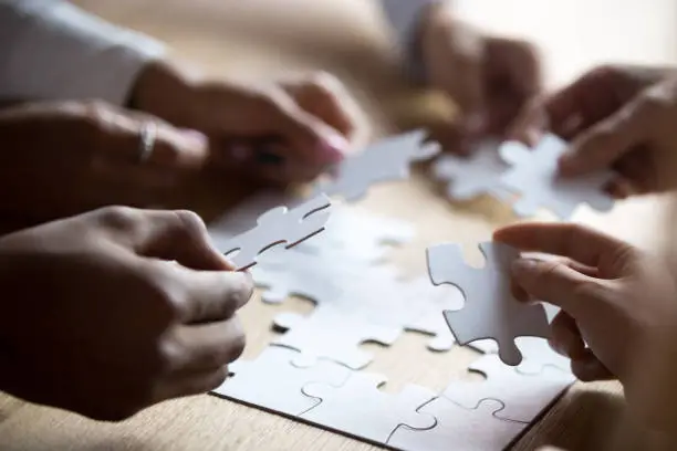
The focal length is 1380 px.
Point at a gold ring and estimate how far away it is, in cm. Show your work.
Pixel: (147, 140)
Endpoints: (143, 161), (150, 122)
Apparent span = sqrt((150 - 143)^2 + (161 - 122)^2) = 40 px
True span: about 1.9 cm
Distance from the camera = focal length * true span / apparent span = 1380 * 1.9 / 40 = 65.5 cm
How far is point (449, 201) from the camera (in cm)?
66.4
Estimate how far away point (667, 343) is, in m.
0.46
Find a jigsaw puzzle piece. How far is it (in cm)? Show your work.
Pixel: (279, 380)
Endpoints: (212, 391), (349, 375)
Apparent span = sqrt((349 - 212)^2 + (391 - 375)^2) = 138 px
True span: about 5.2 cm
Distance from the camera = focal length * true span / apparent span = 1380 * 5.2 / 138 = 52.0 cm
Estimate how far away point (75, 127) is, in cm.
62.2
